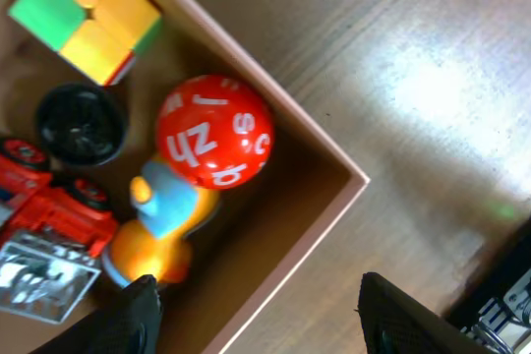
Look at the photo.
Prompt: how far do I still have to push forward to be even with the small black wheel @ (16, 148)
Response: Roughly 10.6 centimetres.

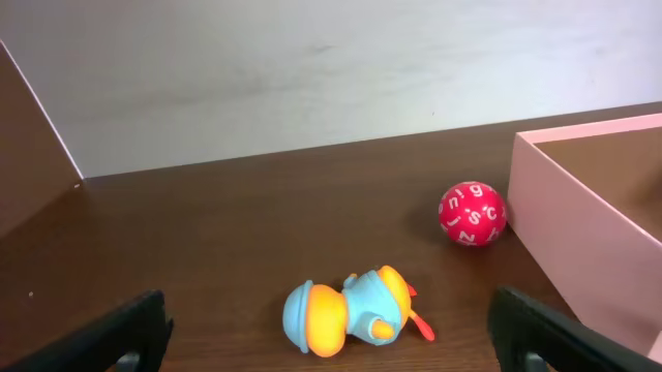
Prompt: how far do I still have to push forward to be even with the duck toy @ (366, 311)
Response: Roughly 11.2 centimetres.

